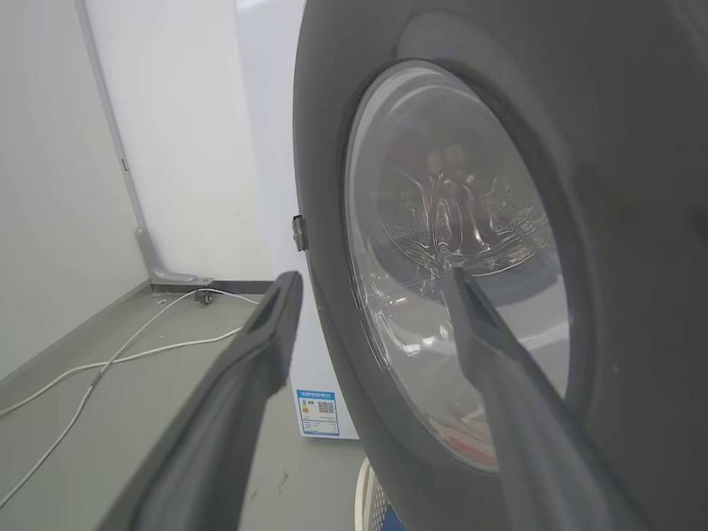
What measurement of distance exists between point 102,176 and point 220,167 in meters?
0.332

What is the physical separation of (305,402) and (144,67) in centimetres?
101.2

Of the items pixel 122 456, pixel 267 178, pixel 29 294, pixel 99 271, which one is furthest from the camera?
pixel 99 271

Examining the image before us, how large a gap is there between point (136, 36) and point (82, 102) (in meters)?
0.234

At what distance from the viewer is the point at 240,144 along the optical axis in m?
1.070

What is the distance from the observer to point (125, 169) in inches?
46.21

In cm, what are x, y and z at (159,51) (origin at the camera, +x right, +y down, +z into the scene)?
(-53.3, -58.8, 100.6)

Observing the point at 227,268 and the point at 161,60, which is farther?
the point at 227,268

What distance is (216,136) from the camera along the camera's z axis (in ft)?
3.546

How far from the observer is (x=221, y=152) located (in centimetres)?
110.0

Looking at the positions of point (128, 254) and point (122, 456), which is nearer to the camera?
point (122, 456)

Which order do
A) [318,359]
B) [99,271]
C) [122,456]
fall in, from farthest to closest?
[99,271] > [122,456] > [318,359]

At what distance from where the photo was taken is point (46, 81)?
91.6 cm

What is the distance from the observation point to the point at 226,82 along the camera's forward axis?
3.315 feet

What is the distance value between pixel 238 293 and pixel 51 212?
554 mm

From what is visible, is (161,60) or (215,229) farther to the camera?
(215,229)

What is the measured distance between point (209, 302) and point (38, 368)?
1.501ft

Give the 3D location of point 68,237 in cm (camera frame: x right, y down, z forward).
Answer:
(-75.3, -7.6, 100.7)

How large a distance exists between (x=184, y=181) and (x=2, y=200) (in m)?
0.429

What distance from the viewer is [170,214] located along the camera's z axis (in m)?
1.222

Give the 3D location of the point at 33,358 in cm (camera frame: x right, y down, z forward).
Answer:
(-77.6, 22.4, 92.5)

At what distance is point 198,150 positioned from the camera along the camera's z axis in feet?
3.646

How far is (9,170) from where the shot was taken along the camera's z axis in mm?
851
